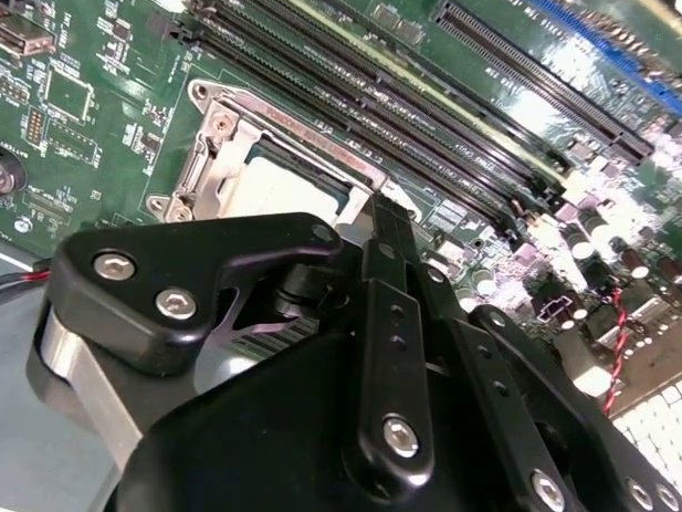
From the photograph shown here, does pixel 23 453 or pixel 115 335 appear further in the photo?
pixel 23 453

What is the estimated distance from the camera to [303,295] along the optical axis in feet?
0.367

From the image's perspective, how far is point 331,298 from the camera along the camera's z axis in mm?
115

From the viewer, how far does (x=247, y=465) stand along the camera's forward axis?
0.190 ft

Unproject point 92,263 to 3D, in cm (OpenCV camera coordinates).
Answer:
(-4.1, 0.1, 7.3)

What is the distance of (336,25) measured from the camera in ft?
0.470

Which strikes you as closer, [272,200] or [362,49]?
[362,49]

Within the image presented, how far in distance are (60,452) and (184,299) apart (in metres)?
0.137

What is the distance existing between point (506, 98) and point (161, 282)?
132 mm

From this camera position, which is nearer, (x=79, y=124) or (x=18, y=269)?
(x=79, y=124)

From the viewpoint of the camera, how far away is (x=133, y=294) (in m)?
0.071

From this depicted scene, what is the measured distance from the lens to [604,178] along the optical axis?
0.541 ft

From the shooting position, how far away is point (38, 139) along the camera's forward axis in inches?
7.09

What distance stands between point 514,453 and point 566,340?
0.155 m

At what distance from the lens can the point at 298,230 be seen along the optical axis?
4.41 inches

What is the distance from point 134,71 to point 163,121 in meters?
0.020

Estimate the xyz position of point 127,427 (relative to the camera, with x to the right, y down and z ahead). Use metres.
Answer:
(-0.032, 0.026, 0.066)
